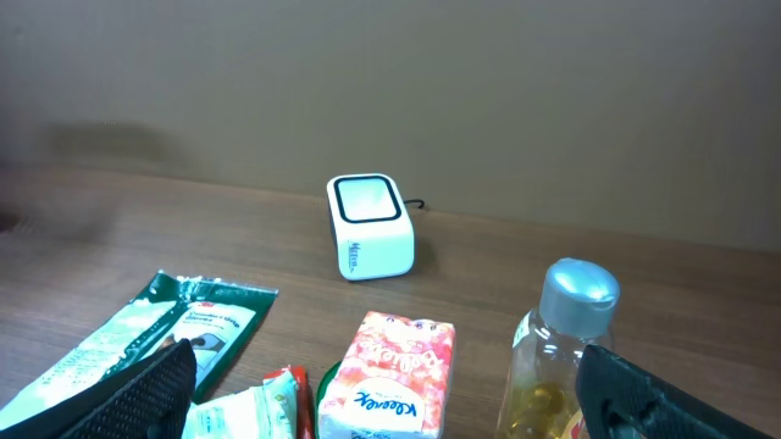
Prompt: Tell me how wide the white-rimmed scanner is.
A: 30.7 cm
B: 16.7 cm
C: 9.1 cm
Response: C

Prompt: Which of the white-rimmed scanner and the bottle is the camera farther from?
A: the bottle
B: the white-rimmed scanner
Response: B

